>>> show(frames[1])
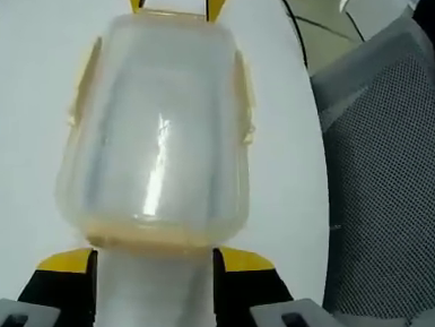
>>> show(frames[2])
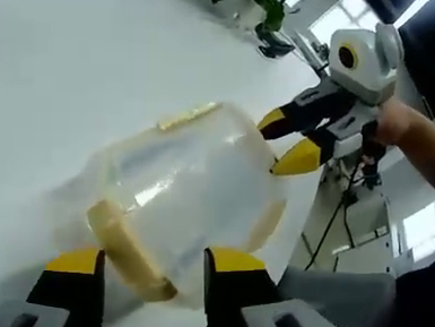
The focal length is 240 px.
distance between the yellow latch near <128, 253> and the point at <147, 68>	24.0cm
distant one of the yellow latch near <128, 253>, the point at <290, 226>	the point at <290, 226>
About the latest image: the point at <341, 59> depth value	21.9cm
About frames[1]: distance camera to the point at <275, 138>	24.3cm
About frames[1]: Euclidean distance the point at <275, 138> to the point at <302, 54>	16.0cm
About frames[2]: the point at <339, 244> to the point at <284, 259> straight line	295.1cm
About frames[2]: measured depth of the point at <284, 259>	31.9cm
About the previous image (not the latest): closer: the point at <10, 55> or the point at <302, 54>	the point at <10, 55>
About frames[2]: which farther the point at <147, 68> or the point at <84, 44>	the point at <147, 68>
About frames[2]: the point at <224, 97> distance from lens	37.5cm
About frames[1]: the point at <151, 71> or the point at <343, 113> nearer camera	the point at <151, 71>
